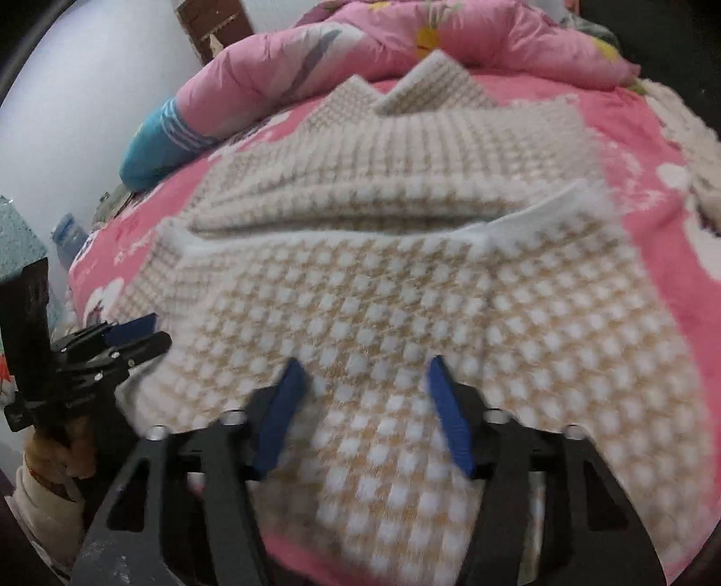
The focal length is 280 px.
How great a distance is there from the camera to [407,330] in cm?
13.5

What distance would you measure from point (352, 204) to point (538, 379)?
0.155m

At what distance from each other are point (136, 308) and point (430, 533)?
0.314 m

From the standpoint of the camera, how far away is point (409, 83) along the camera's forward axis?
9.80 inches

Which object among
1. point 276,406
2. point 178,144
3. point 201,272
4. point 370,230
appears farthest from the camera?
point 178,144

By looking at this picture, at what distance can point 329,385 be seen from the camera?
13.1cm

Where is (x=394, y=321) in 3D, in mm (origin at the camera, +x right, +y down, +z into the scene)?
(13, 12, 139)

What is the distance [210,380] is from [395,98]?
0.325 meters

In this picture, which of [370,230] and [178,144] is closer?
[370,230]

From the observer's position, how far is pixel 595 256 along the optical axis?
122 mm

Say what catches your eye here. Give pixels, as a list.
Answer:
- bottle (70,235)

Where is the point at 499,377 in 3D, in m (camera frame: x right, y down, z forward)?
(0.062, 0.038, 0.118)

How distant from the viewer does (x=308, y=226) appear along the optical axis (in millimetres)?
193

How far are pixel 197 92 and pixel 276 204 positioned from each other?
2.098 feet

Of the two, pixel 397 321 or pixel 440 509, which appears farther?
pixel 397 321

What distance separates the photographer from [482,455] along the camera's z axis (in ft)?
0.220

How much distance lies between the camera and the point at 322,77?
1.648 ft

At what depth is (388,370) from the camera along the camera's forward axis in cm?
12.9
